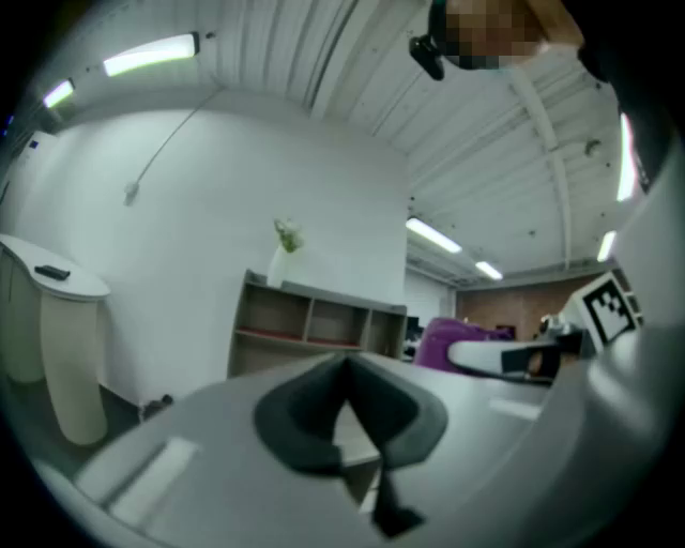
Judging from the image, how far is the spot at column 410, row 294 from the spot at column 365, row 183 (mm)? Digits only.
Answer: 4543
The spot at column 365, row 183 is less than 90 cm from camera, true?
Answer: No.
